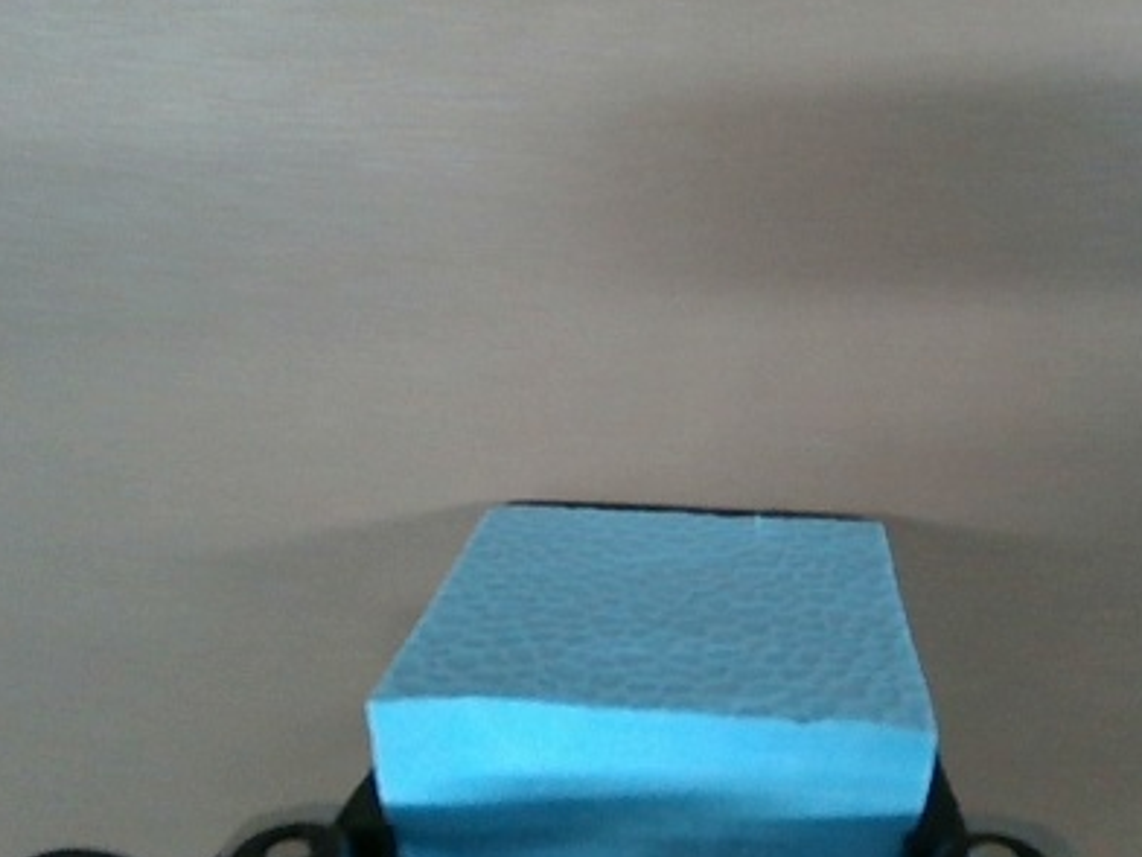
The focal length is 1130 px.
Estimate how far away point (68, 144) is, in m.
0.154
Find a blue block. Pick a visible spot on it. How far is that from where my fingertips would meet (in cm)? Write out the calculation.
Where the fingertips would meet: pixel (669, 798), depth ≈ 16.4 cm
Blue block: pixel (656, 738), depth ≈ 11.8 cm
Ahead = object depth − fingertip depth = 11.8 − 16.4 = -4.6 cm
Right of the fingertips ≈ 0.2 cm
Down from the fingertips ≈ -2.4 cm
Total distance = √(ahead² + right² + down²) = √((-4.6)² + 0.2² + (-2.4)²) = 5.2 cm
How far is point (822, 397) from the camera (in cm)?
16.2
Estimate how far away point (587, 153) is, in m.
0.155
